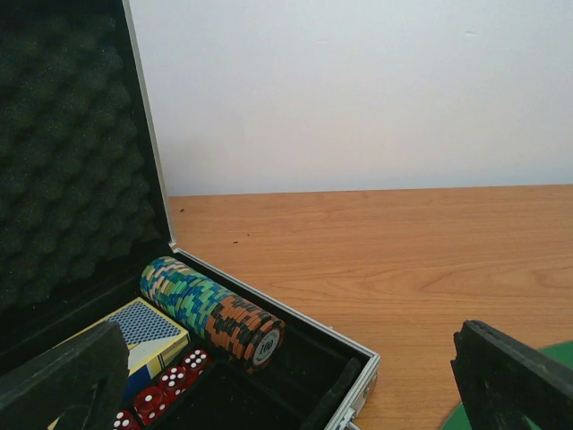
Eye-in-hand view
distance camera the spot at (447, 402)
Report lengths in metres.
It's 0.219 m away.
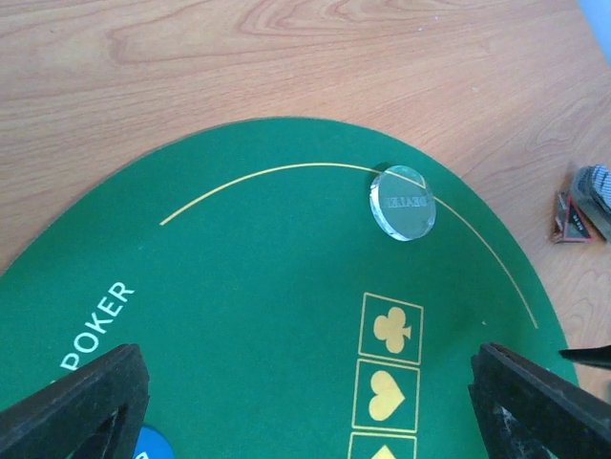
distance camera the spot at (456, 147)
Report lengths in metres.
It's 0.356 m away.
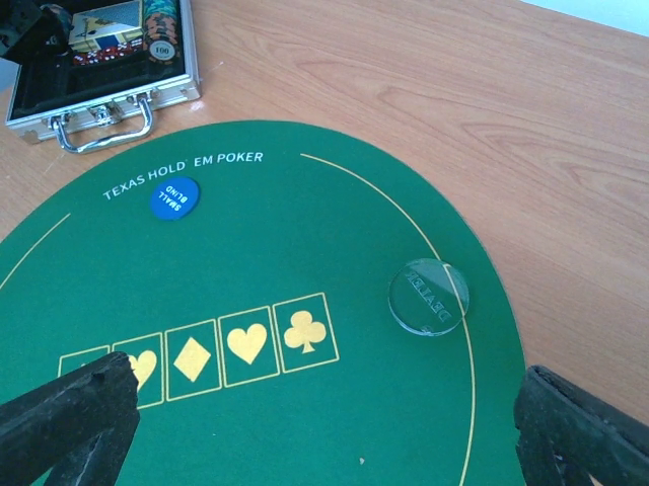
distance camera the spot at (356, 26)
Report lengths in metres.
It's 0.469 m away.
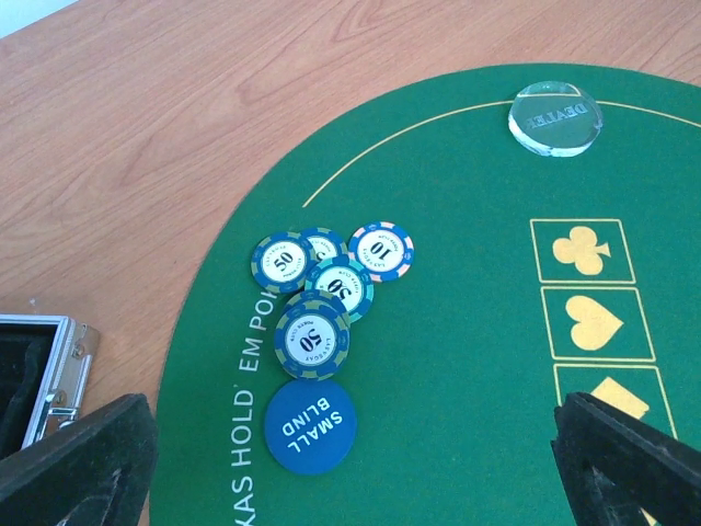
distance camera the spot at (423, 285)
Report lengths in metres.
It's 0.255 m away.
